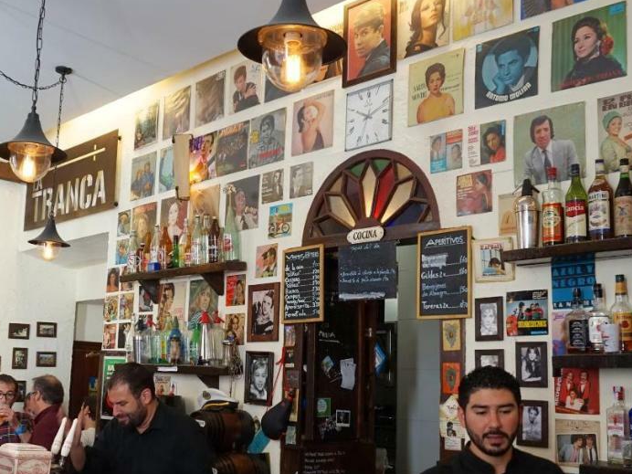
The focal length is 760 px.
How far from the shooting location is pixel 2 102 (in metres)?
6.62

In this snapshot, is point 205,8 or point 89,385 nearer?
point 205,8

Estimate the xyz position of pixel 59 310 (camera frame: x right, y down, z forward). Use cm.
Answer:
(-285, 81, 826)

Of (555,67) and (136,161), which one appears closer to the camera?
(555,67)

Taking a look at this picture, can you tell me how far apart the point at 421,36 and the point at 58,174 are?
440cm

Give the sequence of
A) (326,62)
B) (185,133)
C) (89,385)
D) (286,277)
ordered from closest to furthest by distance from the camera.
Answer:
(326,62)
(286,277)
(185,133)
(89,385)

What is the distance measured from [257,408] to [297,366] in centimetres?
61

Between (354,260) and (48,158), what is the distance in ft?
6.13

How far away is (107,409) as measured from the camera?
6.46 meters

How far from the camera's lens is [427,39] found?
14.7 feet

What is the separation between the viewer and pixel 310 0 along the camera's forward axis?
486 cm

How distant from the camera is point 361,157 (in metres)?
4.65

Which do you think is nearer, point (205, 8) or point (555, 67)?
point (555, 67)

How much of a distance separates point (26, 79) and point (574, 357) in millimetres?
4828

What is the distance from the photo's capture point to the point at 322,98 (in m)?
4.97

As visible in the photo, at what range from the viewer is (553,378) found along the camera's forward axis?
11.8ft

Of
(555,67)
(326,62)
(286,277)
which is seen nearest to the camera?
(326,62)

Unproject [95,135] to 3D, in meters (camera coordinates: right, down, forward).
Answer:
(-2.09, -0.96, 7.14)

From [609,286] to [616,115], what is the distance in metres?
0.80

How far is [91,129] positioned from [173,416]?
4.12 meters

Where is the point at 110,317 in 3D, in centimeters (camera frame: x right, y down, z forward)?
(-181, 71, 654)

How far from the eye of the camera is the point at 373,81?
4700mm

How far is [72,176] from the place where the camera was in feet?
23.9
